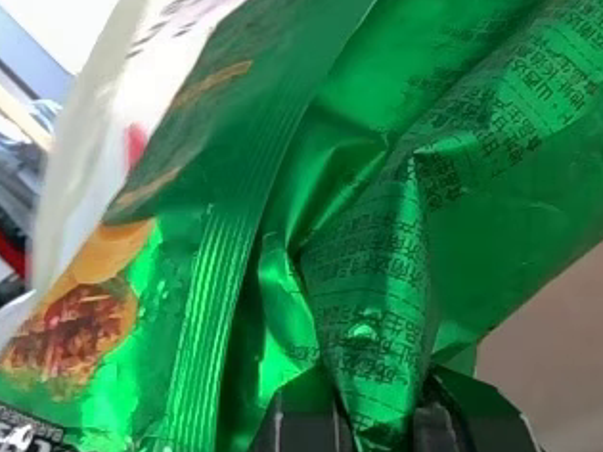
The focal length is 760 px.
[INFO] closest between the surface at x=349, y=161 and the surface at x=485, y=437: the surface at x=485, y=437
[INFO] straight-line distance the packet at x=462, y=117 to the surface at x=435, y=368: 0.032 m
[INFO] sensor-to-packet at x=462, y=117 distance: 0.097 m
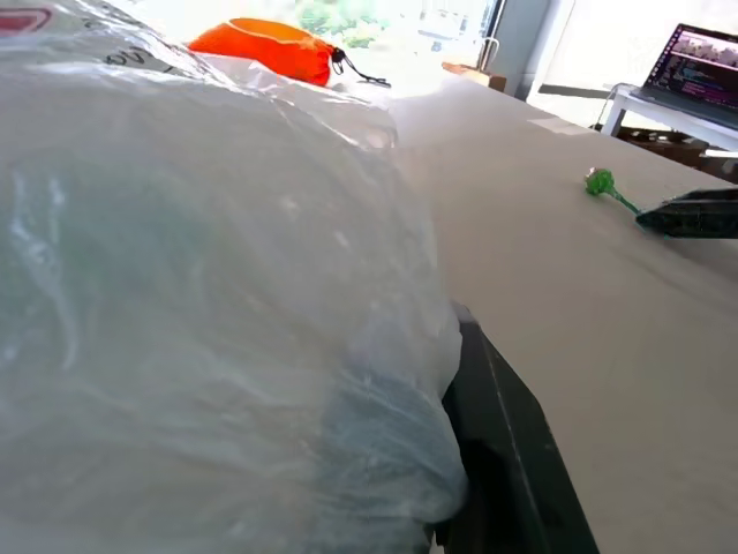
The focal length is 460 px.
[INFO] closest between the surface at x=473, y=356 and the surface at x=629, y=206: the surface at x=473, y=356
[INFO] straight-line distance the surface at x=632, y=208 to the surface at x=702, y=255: 0.067 m
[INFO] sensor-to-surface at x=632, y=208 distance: 0.374 m
